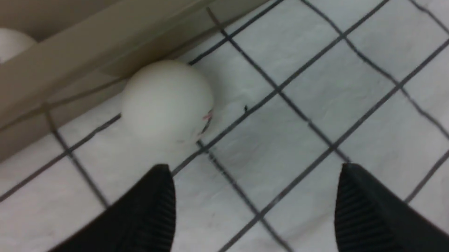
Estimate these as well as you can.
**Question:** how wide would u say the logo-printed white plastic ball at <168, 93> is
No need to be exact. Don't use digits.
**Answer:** Four centimetres.

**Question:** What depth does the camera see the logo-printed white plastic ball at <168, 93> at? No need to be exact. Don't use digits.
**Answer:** Seventeen centimetres.

